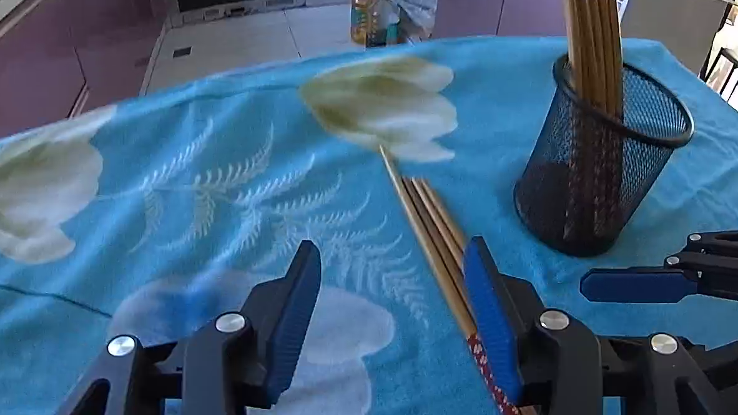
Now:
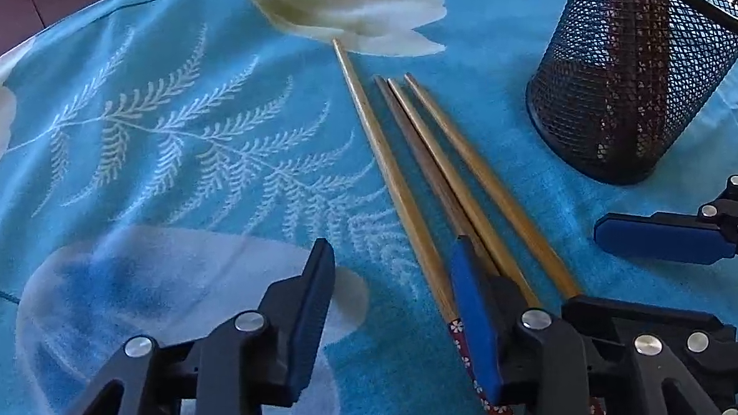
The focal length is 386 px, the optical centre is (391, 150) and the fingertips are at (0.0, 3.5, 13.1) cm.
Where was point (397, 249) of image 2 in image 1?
[415, 296]
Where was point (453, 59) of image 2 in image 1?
[460, 164]
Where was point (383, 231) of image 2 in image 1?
[406, 284]
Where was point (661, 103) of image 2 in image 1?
[608, 197]
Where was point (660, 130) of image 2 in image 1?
[614, 215]
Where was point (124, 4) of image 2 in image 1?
[201, 95]
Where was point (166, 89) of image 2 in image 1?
[243, 171]
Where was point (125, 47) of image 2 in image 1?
[207, 133]
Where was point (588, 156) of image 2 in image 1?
[557, 236]
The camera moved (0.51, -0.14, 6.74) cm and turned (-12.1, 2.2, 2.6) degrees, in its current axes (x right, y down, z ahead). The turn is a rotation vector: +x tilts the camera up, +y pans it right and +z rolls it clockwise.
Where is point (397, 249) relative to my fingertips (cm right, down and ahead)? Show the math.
Same point in image 1: (415, 296)
Lens distortion: too large to triangulate
Depth by eye ≈ 13.1 cm
Right of the camera = (x - centre x) · depth / focal length = (397 - 391) · 13.1 / 386 = 0.2 cm
Down from the camera = (y - centre y) · depth / focal length = (249 - 150) · 13.1 / 386 = 3.4 cm
From the fingertips = (right, down, depth) - fingertips = (0.2, 3.4, 13.1) - (0.0, 3.5, 13.1) = (0.2, -0.1, 0.0) cm
Would the fingertips close on that exact spot? yes
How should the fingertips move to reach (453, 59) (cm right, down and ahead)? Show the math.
Same point in image 1: (460, 164)
Lens distortion: too large to triangulate
Depth by eye ≈ 19.4 cm
Right of the camera ≈ 3.2 cm
Down from the camera ≈ -4.7 cm
From the fingertips = (right, down, depth) - fingertips = (3.2, -4.7, 19.4) - (0.0, 3.5, 13.1) = (3.2, -8.2, 6.3) cm
Would the fingertips close on that exact spot? no
